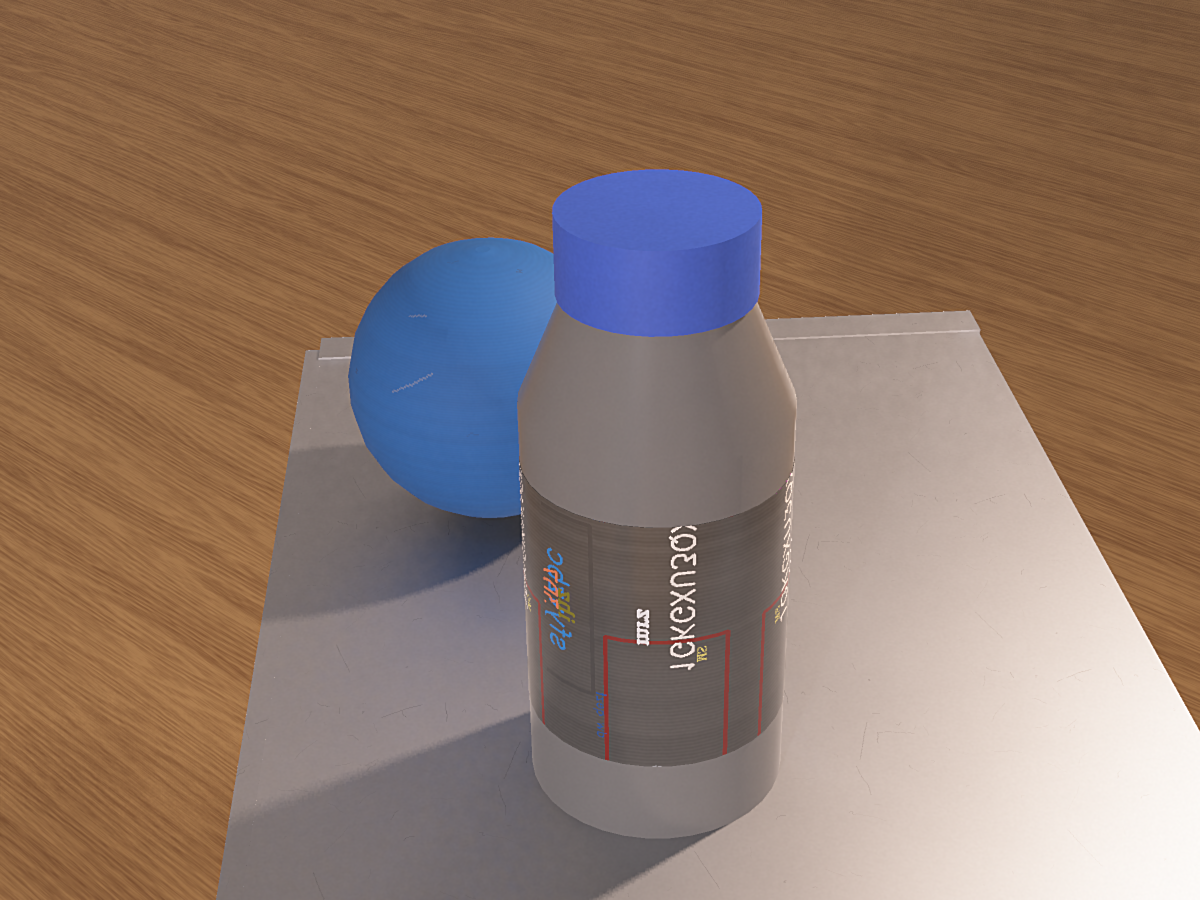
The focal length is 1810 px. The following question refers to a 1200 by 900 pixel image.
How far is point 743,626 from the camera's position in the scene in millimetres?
274

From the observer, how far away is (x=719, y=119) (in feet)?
6.858

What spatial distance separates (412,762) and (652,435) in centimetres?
8.6

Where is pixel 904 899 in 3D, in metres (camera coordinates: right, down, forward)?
(0.047, 0.069, 0.278)

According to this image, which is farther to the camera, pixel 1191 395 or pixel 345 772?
pixel 1191 395

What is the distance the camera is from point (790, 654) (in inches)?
13.08

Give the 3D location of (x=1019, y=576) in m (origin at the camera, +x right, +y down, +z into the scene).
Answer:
(0.082, 0.025, 0.353)

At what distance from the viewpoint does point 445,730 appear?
1.033 ft

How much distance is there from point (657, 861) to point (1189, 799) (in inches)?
3.49

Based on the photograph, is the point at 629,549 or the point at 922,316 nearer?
the point at 629,549

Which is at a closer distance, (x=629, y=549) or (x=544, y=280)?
(x=629, y=549)

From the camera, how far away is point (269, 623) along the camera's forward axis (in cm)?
34.3

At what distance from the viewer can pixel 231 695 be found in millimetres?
1173

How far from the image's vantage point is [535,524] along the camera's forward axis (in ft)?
0.896

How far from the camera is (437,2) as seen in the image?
8.238 feet

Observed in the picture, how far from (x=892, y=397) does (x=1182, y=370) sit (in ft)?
3.955

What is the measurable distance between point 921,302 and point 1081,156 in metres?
0.428

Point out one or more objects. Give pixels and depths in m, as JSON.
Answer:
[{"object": "bottle", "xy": [656, 509], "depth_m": 0.259}]
